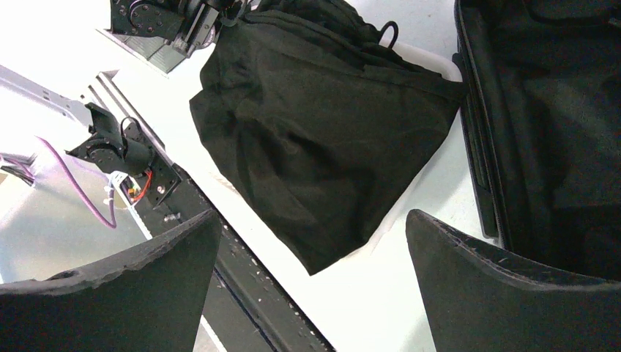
Work out how far the garment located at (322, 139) is from the camera's viewpoint.
a: 52.4 cm
b: 35.7 cm
Answer: b
gripper to the garment: go left or go right?
a: left
b: right
Answer: b
